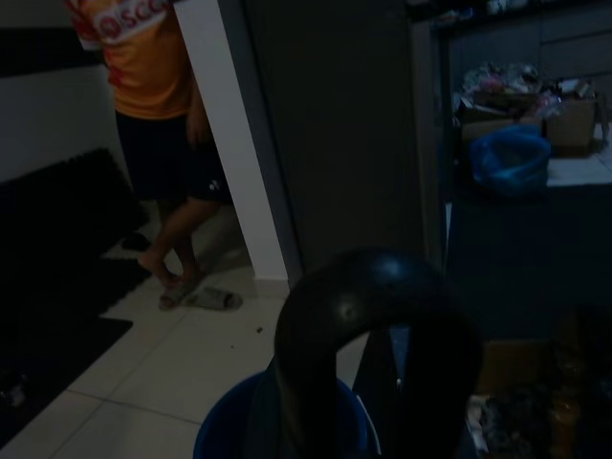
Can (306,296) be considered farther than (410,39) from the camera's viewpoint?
No

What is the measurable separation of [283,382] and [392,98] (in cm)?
111.5

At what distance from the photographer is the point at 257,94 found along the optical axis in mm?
1181

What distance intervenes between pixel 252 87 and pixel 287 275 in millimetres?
653

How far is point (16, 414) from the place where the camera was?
47.61 inches

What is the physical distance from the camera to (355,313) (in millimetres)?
70

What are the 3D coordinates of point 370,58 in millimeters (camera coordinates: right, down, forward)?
(174, -467, 1054)

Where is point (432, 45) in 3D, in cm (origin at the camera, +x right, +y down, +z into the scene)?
(34.7, -50.6, 105.5)

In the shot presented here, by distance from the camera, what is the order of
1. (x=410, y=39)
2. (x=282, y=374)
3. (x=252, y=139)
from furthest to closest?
(x=252, y=139)
(x=410, y=39)
(x=282, y=374)

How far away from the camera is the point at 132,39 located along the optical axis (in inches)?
43.19

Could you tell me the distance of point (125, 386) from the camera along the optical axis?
1212mm

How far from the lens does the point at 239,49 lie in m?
1.088

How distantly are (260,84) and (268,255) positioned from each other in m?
0.578

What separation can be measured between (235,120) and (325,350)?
1155 millimetres

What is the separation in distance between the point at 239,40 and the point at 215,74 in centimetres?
11.6

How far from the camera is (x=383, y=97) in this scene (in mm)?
1092

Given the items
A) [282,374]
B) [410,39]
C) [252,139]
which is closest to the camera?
[282,374]

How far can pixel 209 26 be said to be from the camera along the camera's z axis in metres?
1.035

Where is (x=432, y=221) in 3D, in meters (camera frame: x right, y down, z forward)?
(0.401, -0.022, 1.225)

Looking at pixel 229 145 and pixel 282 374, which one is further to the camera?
pixel 229 145

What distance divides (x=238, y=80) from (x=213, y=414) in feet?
2.815

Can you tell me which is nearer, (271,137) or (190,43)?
(190,43)

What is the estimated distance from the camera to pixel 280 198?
52.43 inches
